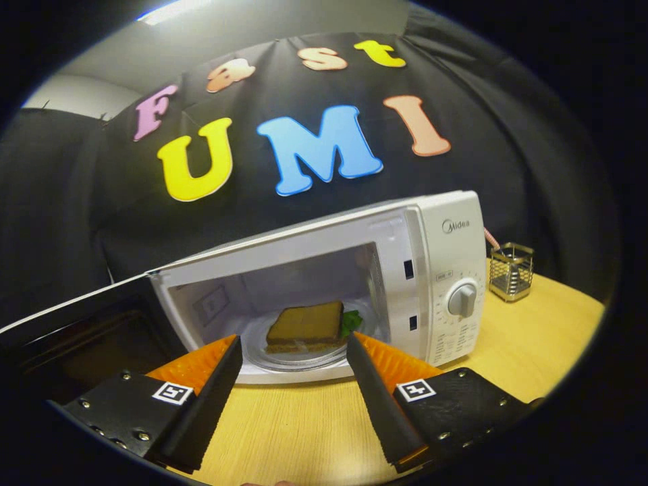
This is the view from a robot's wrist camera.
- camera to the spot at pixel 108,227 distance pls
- Roughly 612 mm from the viewpoint.
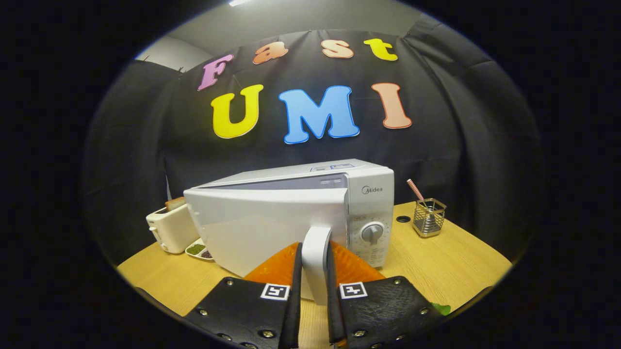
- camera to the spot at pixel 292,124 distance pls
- Roughly 664 mm from the viewpoint.
